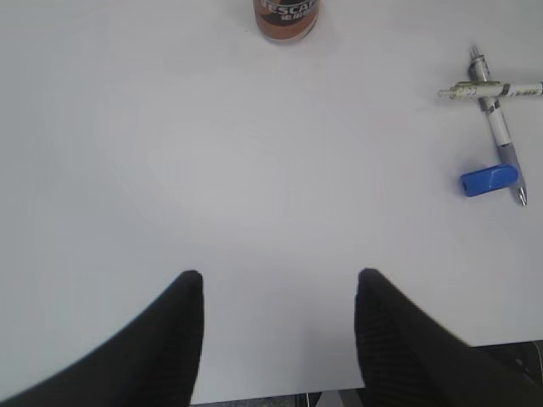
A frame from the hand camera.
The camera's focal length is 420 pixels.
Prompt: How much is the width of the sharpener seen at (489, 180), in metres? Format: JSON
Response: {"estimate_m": 0.019}

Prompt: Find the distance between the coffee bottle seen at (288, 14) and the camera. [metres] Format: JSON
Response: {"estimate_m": 0.337}

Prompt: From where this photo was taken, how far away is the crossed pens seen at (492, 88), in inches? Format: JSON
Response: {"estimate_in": 14.2}

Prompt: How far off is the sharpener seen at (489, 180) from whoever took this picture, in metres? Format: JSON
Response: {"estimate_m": 0.337}

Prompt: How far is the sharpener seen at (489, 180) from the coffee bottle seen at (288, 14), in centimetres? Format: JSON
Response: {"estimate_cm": 20.9}

